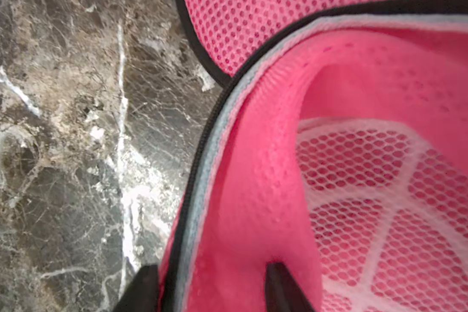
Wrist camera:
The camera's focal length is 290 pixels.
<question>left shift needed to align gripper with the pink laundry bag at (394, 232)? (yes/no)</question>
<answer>no</answer>
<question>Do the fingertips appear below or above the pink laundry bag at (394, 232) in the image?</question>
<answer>below</answer>
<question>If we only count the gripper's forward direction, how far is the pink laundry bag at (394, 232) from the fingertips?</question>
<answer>1.3 in</answer>
